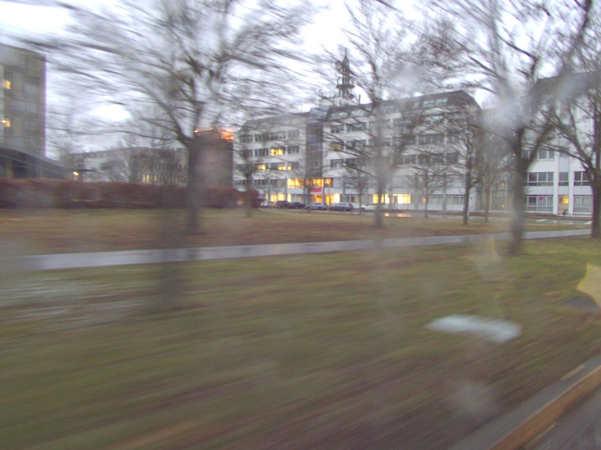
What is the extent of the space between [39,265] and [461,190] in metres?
74.7

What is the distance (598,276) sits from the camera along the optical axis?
26.5ft

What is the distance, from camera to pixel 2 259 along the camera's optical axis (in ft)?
30.1

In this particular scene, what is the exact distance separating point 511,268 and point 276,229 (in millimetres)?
12286

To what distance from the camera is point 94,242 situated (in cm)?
1262

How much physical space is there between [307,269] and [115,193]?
86.6ft

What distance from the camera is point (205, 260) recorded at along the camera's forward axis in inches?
372

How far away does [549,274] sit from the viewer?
820 centimetres

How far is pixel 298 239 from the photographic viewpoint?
14884 mm

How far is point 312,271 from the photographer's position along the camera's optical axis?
8.30 m

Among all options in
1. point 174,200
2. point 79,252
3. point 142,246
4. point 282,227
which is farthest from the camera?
point 174,200

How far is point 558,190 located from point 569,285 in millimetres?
68598

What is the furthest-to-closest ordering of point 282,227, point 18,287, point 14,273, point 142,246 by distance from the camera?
1. point 282,227
2. point 142,246
3. point 14,273
4. point 18,287

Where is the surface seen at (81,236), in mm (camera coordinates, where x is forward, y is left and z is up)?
(14467, 7216, -364)

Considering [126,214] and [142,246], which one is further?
[126,214]

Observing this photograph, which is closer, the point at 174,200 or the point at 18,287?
the point at 18,287

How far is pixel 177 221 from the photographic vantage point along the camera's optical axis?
23.9m

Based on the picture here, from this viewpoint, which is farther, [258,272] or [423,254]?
[423,254]

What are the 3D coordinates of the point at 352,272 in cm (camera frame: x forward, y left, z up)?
(808, -99, -86)

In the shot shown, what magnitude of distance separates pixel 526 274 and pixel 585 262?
3.12m

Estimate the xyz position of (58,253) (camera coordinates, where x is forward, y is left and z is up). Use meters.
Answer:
(10.26, 5.64, -0.63)

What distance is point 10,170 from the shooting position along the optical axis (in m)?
44.2

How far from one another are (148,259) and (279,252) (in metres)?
3.26
